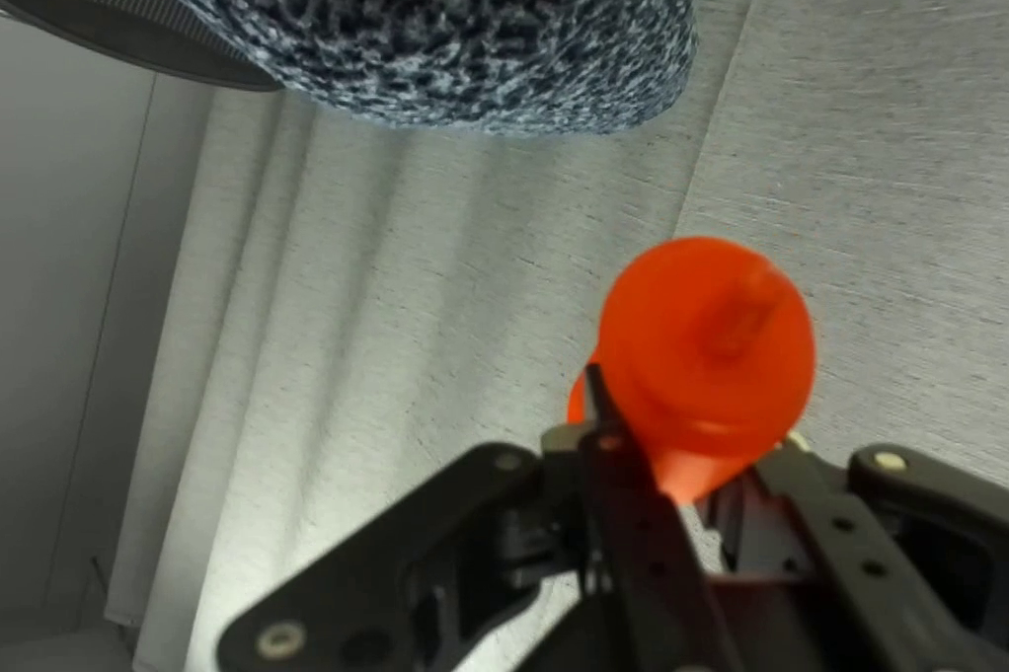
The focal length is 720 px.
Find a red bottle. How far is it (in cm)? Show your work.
Position in the image: (705, 354)
Opposite edges: (616, 405), (804, 303)
Apparent span = sqrt((804 - 616)^2 + (405 - 303)^2) = 214 px
Real span: about 3.5 cm
Distance = focal length * real span / apparent span = 720 * 3.5 / 214 = 11.8 cm
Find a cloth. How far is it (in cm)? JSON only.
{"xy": [490, 46], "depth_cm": 27.4}
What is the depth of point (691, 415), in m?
0.112
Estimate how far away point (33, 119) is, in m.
1.684
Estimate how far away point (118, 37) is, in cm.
111.6
